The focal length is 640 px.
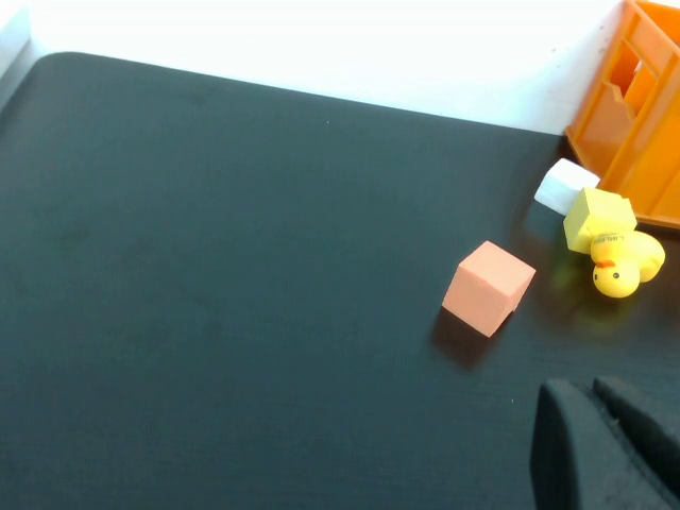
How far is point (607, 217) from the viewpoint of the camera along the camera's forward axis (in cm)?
46.3

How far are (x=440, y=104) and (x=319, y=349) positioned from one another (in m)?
0.333

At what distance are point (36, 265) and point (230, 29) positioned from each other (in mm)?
286

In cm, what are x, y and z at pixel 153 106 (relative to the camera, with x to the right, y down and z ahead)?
(-14.8, -12.8, 52.3)

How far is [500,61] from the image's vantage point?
580 mm

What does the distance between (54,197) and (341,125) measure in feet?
0.811

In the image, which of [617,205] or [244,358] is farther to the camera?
[617,205]

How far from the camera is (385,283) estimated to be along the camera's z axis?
0.416m

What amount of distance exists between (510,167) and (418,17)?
151 mm

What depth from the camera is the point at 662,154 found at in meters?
0.489

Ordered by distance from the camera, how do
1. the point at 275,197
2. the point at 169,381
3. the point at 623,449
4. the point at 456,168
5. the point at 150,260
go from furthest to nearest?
the point at 456,168
the point at 275,197
the point at 150,260
the point at 169,381
the point at 623,449

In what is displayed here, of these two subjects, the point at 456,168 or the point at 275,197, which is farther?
the point at 456,168

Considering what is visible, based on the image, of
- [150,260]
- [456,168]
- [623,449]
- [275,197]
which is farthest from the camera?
[456,168]

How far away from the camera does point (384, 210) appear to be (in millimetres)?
477

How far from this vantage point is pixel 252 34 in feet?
1.835

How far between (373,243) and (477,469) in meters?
0.173

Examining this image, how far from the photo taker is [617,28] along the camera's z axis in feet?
1.831

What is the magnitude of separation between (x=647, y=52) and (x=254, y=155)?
1.039 ft

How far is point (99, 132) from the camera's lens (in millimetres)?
481

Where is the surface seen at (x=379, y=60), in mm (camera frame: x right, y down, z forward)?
(39, -183, 577)

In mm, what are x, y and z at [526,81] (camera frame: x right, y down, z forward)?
(175, -168, 594)

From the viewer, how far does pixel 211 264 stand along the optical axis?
39.8cm
